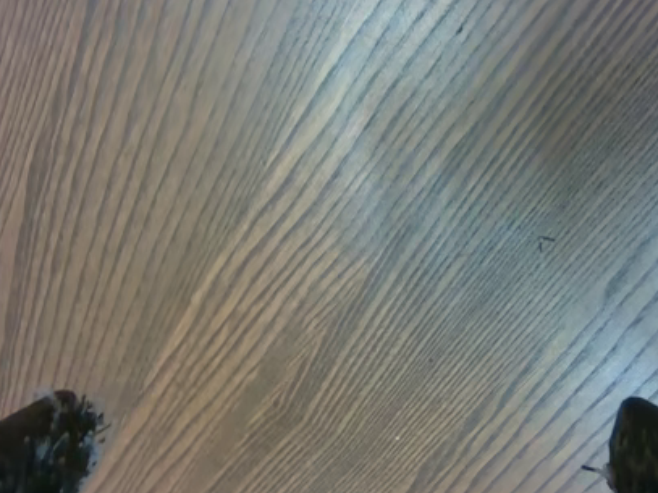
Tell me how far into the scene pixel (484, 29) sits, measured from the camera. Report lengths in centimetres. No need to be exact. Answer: About 22 cm from the camera.
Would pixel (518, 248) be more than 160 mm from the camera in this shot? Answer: Yes
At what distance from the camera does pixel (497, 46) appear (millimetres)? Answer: It's roughly 219 mm from the lens.
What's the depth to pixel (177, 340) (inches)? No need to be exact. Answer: Roughly 13 in.
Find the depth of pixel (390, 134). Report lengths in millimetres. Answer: The camera is 245 mm from pixel (390, 134).
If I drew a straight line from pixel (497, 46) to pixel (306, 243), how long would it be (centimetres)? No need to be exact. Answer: Estimated: 13 cm.
